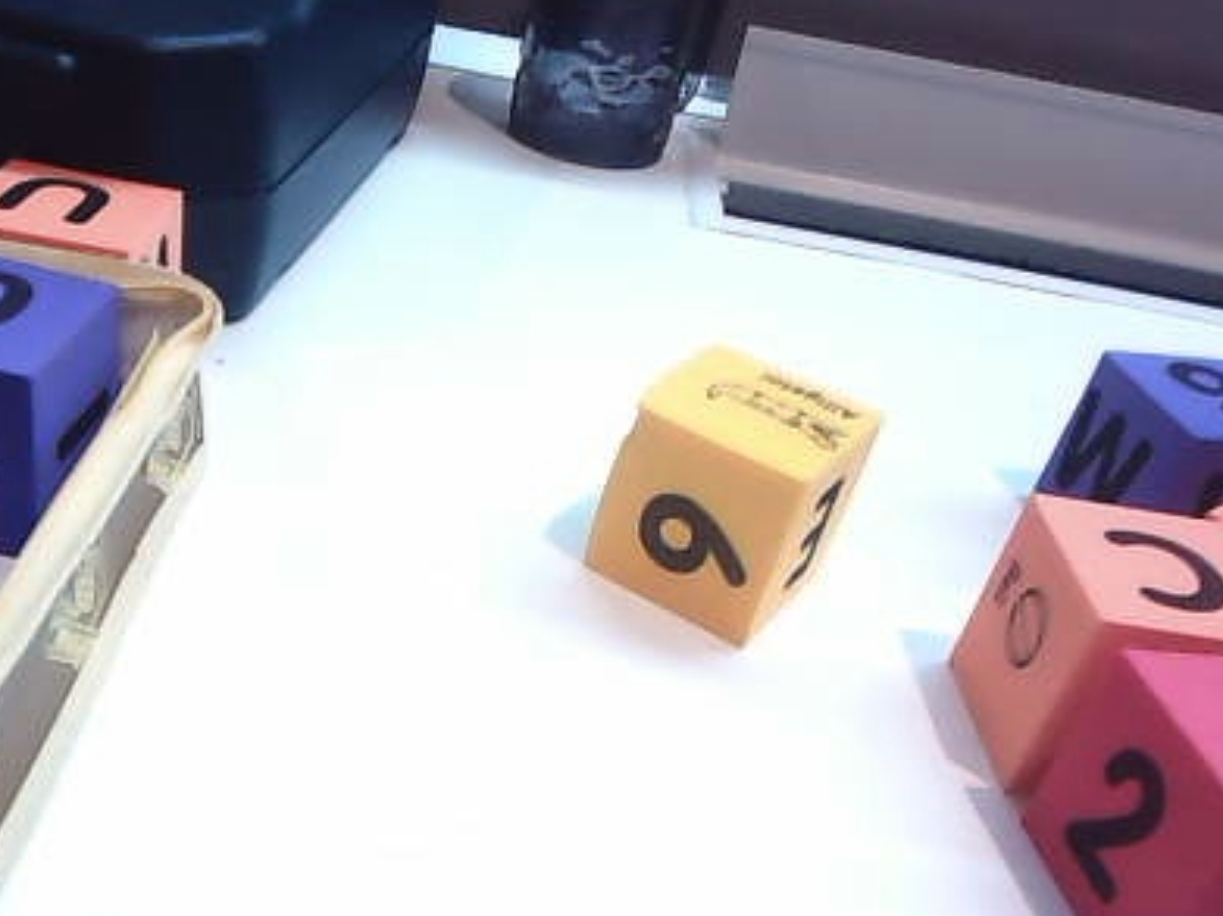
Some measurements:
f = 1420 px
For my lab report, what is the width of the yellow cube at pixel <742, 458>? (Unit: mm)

61

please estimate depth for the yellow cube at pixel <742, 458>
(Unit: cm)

33

